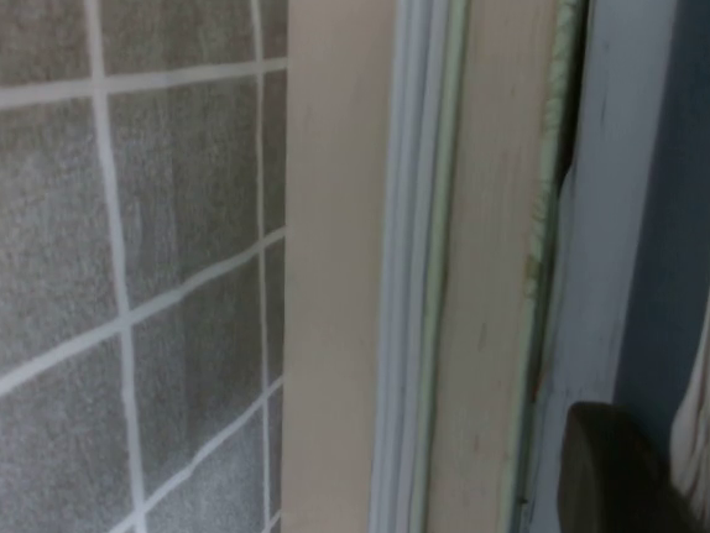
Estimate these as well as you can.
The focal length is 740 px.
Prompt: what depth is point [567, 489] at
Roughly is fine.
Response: 109 millimeters

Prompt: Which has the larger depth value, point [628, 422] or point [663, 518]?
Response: Point [628, 422]

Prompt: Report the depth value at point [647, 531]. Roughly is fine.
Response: 77 millimeters

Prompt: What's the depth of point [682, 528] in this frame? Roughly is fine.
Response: 77 millimeters

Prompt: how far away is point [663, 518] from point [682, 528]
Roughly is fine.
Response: 2 millimeters

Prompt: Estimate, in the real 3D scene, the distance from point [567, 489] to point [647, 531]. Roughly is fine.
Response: 33 millimeters

